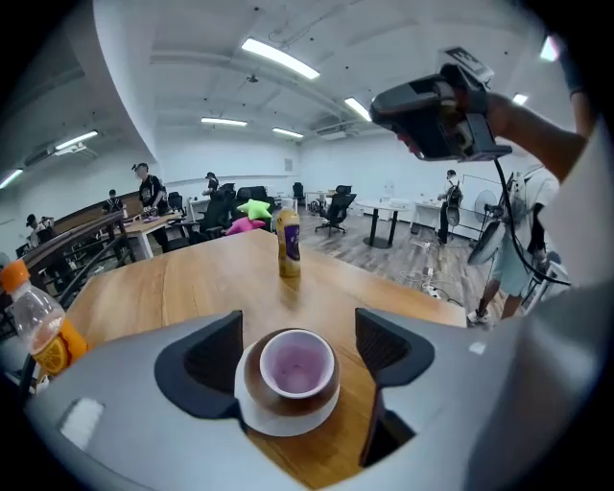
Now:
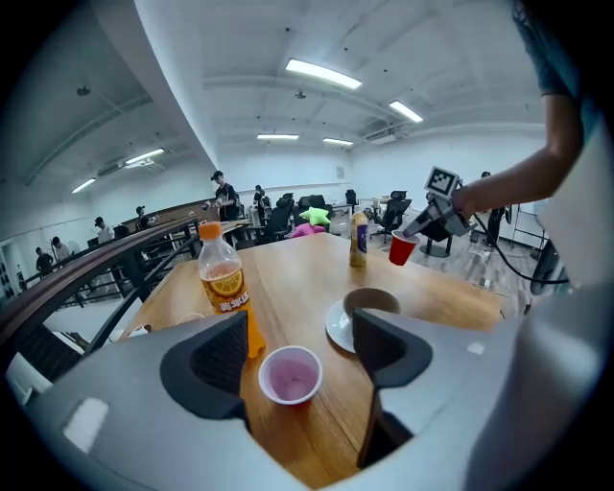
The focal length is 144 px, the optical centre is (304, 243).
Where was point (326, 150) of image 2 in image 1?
[275, 140]
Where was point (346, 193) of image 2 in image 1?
[294, 185]
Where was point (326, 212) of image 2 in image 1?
[267, 205]
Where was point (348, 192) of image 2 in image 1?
[296, 185]
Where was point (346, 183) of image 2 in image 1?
[294, 176]
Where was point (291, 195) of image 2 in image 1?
[231, 185]
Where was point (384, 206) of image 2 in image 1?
[329, 200]
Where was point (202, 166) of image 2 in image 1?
[137, 152]
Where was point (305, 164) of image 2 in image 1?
[252, 153]
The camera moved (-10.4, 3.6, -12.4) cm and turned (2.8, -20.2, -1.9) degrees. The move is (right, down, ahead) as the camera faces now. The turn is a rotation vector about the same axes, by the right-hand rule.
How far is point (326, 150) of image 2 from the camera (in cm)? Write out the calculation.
Same point in image 1: (275, 140)
Lens distortion: too large to triangulate
Estimated depth ≈ 598.8 cm
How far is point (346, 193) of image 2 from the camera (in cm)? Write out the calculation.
Same point in image 1: (294, 185)
Lens distortion: small
Corrected for the turn = (294, 185) rotated by (-2.8, 20.2, 1.9) degrees = (348, 191)
Disparity in x = 348 − 346 = 2 px, too small to triangulate
Estimated depth ≈ 676.4 cm
